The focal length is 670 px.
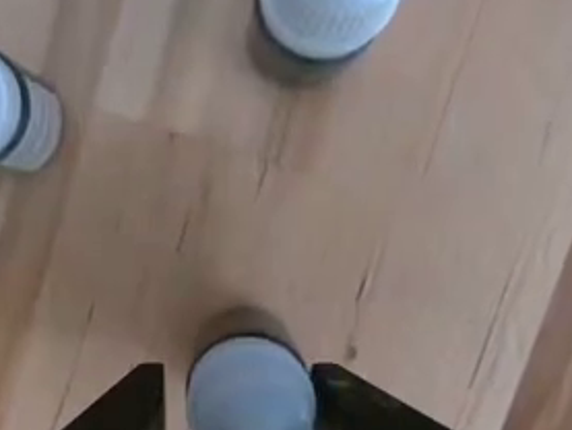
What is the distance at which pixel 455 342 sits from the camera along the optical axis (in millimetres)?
125

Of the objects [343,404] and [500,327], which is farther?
[500,327]

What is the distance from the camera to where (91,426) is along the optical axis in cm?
7.6

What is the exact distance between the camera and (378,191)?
0.122 meters

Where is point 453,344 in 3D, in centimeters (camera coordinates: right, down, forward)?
(2.9, 2.3, 12.5)

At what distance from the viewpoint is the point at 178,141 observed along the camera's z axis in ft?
0.387

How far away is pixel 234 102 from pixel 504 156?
48 millimetres

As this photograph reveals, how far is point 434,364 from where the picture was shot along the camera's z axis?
0.409 feet

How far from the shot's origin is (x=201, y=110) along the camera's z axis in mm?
118

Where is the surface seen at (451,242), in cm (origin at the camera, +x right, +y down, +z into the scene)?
(2.8, 0.5, 12.3)

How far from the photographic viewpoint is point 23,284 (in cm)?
11.6

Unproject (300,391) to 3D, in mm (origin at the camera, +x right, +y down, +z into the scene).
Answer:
(2, 26, 96)

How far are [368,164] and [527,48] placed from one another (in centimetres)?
3.2

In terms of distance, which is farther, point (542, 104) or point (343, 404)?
point (542, 104)

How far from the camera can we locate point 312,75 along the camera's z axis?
0.120 metres

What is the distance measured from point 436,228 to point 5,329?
80 mm

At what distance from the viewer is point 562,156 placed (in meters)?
0.125

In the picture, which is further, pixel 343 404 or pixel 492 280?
pixel 492 280

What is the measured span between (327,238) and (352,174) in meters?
0.012

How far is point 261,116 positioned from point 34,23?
0.140 ft
